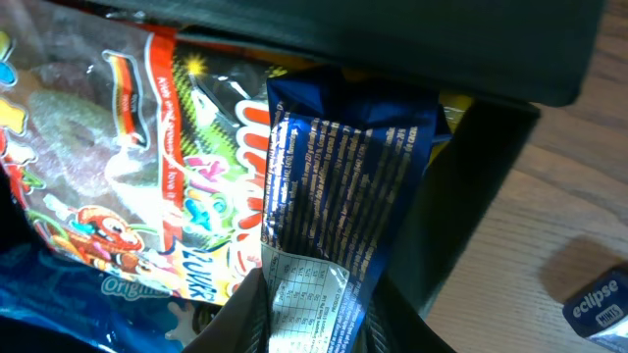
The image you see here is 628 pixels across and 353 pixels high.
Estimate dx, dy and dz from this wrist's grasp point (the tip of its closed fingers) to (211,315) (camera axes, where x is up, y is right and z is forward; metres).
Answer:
(-0.029, -0.045, 0.050)

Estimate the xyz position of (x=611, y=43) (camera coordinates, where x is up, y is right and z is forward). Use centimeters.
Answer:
(5.3, 12.0, 12.6)

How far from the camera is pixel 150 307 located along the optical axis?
0.14 m

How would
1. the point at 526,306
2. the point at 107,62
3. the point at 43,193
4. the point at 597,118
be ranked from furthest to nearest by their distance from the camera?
1. the point at 526,306
2. the point at 597,118
3. the point at 43,193
4. the point at 107,62

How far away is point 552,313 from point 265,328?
20.6 cm

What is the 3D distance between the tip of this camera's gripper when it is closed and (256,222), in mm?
29

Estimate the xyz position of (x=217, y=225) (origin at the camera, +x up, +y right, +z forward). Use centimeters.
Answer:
(-1.7, -3.2, 11.0)

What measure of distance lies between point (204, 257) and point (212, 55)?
0.07 meters

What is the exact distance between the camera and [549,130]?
0.477 feet

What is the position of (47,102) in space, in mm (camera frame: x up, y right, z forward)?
(22, -81, 97)

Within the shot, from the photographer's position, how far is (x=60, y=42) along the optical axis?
0.09 m

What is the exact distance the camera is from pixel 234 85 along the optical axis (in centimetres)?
8.5

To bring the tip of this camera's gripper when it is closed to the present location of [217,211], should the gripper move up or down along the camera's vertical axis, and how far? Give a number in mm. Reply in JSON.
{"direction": "up", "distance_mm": 23}

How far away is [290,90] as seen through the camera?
6.6 cm

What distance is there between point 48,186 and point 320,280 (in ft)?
0.34

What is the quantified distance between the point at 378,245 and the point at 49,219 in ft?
0.42

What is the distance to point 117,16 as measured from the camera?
8.6 centimetres

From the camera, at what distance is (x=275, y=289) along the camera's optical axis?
0.254 feet

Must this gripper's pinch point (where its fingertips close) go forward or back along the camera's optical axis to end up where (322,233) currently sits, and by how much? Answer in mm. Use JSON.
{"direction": "back", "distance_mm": 26}

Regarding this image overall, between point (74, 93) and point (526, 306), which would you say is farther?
point (526, 306)

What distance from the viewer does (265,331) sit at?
82mm

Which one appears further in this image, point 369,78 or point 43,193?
point 43,193

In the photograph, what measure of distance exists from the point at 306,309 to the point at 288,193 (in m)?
0.03

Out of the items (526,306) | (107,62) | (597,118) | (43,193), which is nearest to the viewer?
(107,62)

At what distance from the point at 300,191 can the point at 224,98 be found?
39 millimetres

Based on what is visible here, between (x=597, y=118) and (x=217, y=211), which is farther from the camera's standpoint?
(x=597, y=118)

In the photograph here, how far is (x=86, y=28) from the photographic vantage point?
0.09 m
